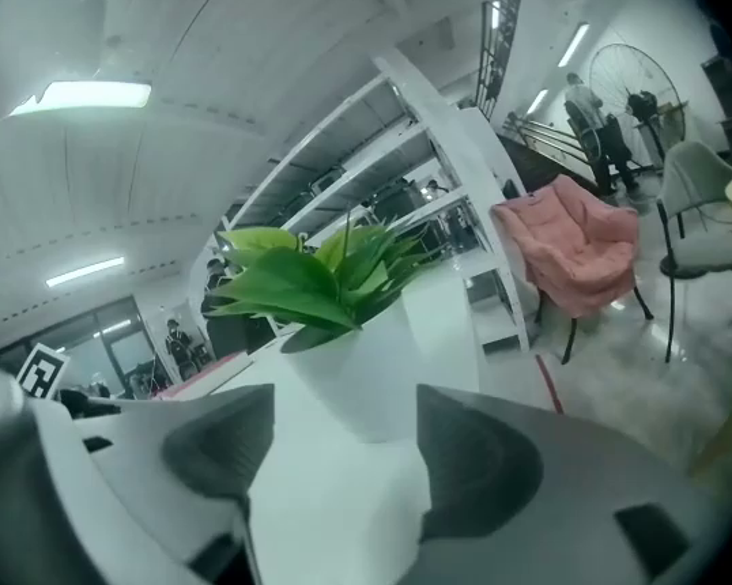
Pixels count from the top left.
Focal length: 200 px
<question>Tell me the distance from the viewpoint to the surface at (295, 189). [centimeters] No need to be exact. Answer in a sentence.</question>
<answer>The camera is separated from the surface at (295, 189) by 177 centimeters.</answer>
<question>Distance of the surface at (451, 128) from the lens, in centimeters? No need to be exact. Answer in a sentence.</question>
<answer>From where the picture was taken, the surface at (451, 128) is about 118 centimeters away.</answer>
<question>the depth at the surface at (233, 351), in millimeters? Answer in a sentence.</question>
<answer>The surface at (233, 351) appears at a camera distance of 1018 millimeters.</answer>
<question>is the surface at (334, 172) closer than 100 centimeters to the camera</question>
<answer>No</answer>
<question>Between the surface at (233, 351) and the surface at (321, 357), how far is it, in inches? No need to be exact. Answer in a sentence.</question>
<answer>From the surface at (321, 357) to the surface at (233, 351) it is 47 inches.</answer>
